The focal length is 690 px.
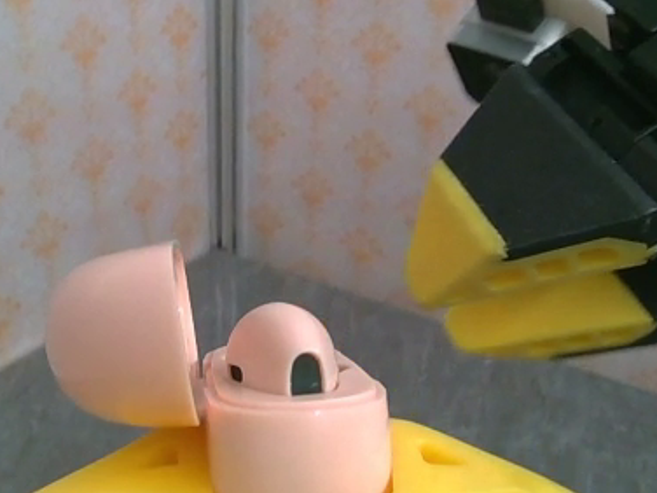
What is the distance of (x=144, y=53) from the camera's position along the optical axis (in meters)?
0.741

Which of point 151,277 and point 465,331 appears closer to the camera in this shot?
point 151,277

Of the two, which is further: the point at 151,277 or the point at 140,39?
the point at 140,39

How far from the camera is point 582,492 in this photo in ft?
1.830

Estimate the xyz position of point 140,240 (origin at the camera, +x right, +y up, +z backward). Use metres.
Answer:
(-0.226, 0.008, -0.818)

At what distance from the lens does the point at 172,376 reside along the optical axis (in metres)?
0.068

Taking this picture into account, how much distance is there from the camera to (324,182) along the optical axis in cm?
85.0

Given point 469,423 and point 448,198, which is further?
point 469,423

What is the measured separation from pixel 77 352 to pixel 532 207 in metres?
0.130

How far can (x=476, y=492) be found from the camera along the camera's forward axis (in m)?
0.069

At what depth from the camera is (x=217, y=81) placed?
84.1cm

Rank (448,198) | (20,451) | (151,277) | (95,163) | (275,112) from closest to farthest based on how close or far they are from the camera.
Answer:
(151,277) → (448,198) → (20,451) → (95,163) → (275,112)

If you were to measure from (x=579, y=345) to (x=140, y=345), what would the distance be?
0.194m

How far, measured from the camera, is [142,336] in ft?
0.222

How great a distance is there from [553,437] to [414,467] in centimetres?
58.5

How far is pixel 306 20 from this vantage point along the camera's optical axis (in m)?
0.781

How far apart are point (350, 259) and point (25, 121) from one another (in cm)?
41.8

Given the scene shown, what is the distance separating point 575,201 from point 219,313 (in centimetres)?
62.6

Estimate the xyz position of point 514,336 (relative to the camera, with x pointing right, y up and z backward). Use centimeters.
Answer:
(6.1, -2.9, -23.0)

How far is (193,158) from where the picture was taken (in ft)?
2.832

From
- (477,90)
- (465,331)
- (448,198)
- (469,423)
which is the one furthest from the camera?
(469,423)

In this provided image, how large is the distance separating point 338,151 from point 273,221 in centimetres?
14.7

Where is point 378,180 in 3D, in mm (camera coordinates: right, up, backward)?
(58, 78, -812)
